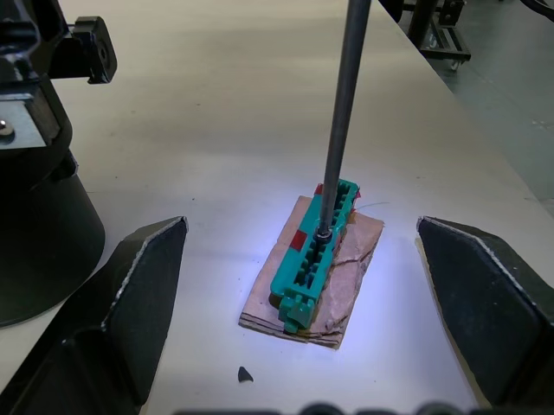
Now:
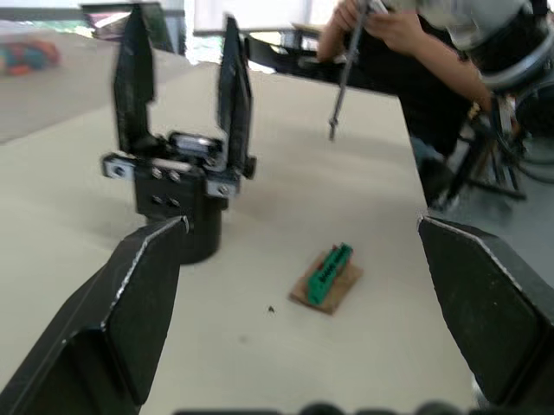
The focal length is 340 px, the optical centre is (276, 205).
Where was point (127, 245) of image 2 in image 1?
on the gripper
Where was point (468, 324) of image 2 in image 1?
on the gripper
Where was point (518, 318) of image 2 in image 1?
on the gripper
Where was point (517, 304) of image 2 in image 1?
on the gripper
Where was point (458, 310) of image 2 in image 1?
on the gripper
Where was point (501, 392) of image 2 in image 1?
on the gripper
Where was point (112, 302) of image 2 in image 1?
on the gripper
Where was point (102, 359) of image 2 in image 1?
on the gripper
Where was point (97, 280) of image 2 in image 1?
on the gripper
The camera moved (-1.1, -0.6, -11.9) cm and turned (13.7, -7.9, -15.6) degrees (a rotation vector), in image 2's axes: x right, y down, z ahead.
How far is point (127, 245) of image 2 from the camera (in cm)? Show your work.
Match in image 1: it moves with the camera, so can't triangulate
Depth ≈ 7.5 cm
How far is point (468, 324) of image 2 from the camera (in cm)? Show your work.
Match in image 1: it moves with the camera, so can't triangulate
Depth ≈ 7.6 cm
